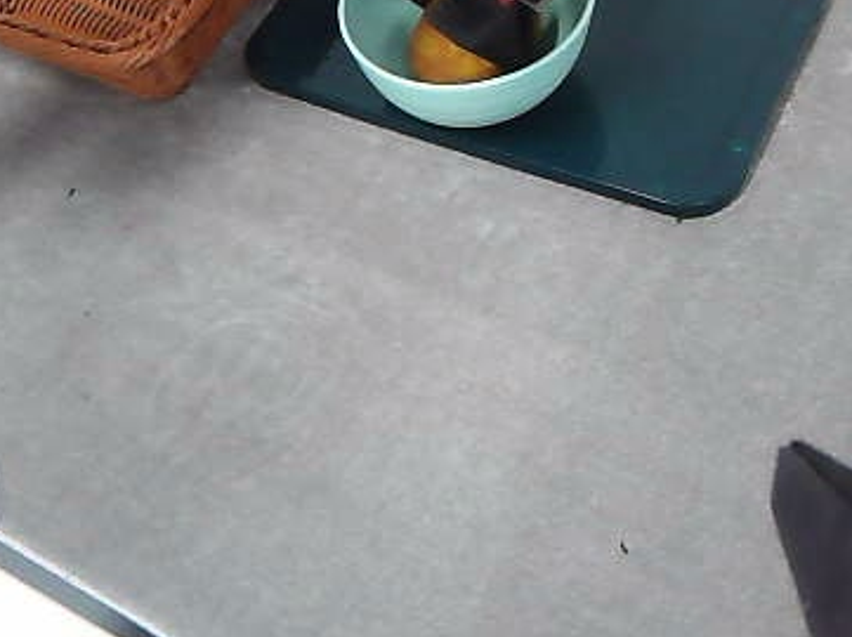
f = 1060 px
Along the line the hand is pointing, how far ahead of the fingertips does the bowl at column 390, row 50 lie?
40.6 cm.
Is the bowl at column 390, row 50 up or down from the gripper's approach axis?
Down.
